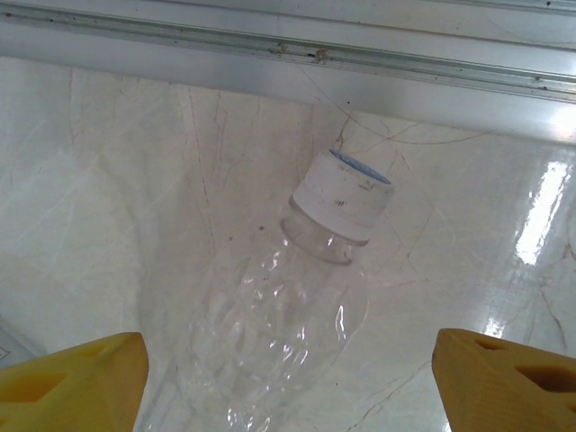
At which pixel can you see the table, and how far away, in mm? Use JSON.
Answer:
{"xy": [99, 180], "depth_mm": 185}

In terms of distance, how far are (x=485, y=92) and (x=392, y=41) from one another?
0.04 metres

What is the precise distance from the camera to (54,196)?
19.5 centimetres

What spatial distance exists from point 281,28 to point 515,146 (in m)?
0.11

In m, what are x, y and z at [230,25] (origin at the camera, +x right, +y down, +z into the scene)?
(-0.024, -0.089, 0.162)

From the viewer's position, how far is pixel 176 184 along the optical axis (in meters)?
0.18

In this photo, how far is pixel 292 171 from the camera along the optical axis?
0.16m

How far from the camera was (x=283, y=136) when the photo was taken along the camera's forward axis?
0.16 metres

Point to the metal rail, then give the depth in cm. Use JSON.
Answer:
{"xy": [270, 45], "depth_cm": 15.9}

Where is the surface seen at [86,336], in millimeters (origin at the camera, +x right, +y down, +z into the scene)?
(-123, 74, 219)

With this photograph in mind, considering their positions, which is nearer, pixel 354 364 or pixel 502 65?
pixel 502 65

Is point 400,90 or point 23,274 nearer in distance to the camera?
point 400,90

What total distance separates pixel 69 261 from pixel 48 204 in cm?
3.5

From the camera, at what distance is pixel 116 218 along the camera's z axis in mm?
190

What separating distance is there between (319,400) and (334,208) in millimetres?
132

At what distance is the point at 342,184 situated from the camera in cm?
11.0

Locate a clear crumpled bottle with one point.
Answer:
(283,315)

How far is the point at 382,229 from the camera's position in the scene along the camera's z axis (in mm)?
160

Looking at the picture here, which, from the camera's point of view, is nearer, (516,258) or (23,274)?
(516,258)

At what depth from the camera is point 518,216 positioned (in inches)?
5.75
